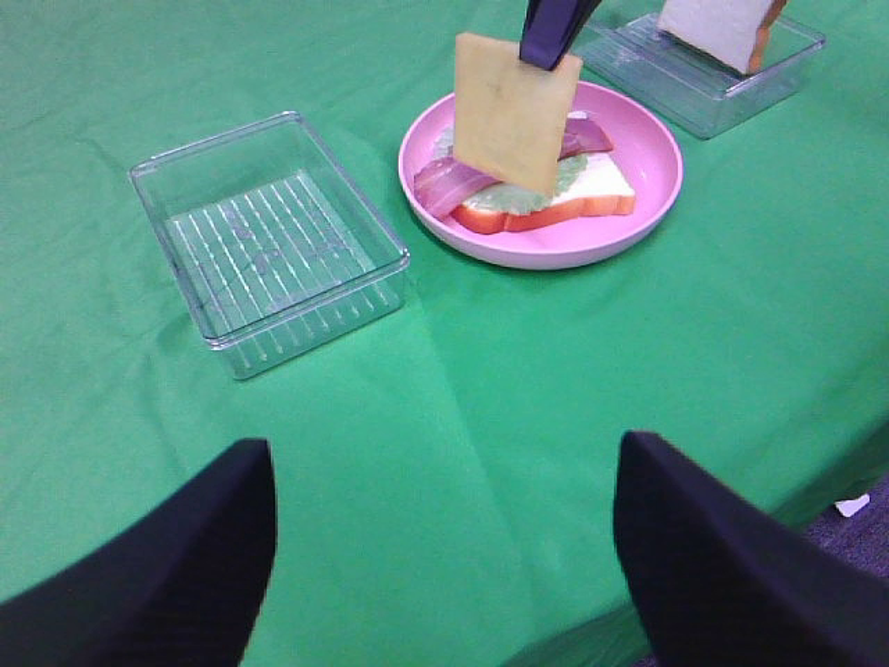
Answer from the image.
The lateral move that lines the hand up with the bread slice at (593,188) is 11.7 centimetres to the right.
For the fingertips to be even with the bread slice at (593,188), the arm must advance 39.6 centimetres.
